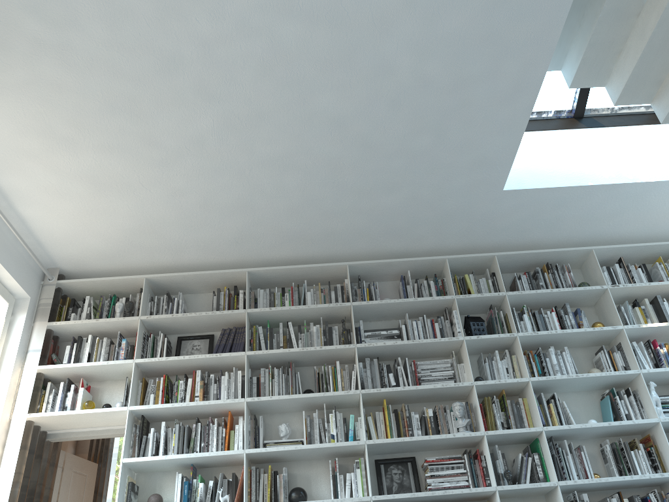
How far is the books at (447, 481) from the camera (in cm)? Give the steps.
Edges: (426, 483), (468, 481)
Actual size ≈ 29.3 cm
Size in the image = √((468 - 426)² + (483 - 481)²) = 42 px
Focal length ≈ 580 px
Depth = focal length × actual size / size in the image = 580 × 29.3 / 42 = 404.6 cm
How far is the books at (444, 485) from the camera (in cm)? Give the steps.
Edges: (425, 488), (469, 483)
Actual size ≈ 30.8 cm
Size in the image = √((469 - 425)² + (488 - 483)²) = 44 px
Depth = focal length × actual size / size in the image = 580 × 30.8 / 44 = 406.0 cm
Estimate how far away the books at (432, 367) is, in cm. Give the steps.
Edges: (417, 366), (451, 367)
Actual size ≈ 26.6 cm
Size in the image = √((451 - 417)² + (367 - 366)²) = 34 px
Depth = focal length × actual size / size in the image = 580 × 26.6 / 34 = 453.8 cm
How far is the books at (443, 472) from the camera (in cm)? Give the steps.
Edges: (424, 471), (466, 471)
Actual size ≈ 29.8 cm
Size in the image = 466 - 424 = 42 px
Depth = focal length × actual size / size in the image = 580 × 29.8 / 42 = 411.5 cm
